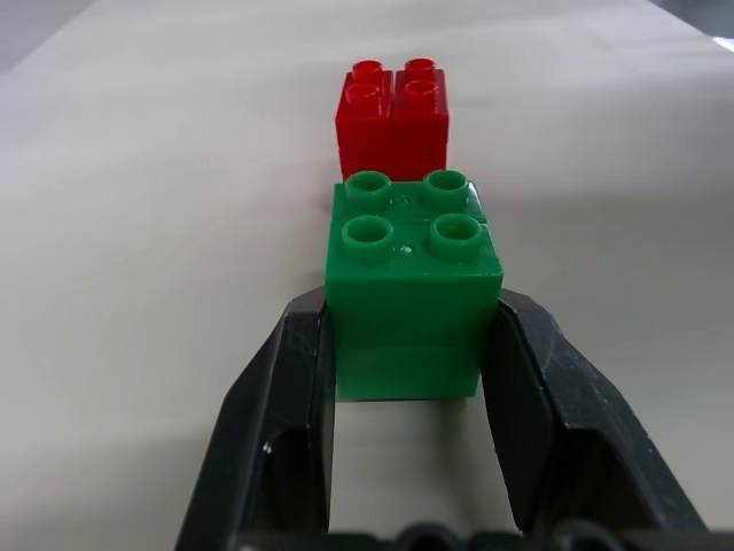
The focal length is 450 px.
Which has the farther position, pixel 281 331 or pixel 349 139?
pixel 349 139

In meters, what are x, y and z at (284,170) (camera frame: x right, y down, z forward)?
(-0.029, -0.039, 0.165)

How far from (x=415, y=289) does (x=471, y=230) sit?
0.015 metres

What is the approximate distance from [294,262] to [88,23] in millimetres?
327

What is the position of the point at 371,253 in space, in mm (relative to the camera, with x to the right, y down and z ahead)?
(1, -4, 79)

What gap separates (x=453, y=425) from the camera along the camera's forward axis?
87mm

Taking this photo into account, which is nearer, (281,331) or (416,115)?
(281,331)

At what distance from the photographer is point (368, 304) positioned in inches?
3.29

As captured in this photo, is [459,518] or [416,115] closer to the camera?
[459,518]

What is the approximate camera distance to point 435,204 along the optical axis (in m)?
0.093

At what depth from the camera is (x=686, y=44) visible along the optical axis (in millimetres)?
227

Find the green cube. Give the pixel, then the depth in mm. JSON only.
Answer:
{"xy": [411, 276], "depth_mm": 79}

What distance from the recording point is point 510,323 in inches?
3.08

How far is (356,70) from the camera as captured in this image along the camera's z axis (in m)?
0.143

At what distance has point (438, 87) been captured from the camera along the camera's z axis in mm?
140

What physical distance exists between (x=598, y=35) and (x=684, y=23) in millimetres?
49

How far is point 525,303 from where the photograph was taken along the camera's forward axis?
3.22 inches

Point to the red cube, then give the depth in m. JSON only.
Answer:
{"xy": [392, 116], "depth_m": 0.132}
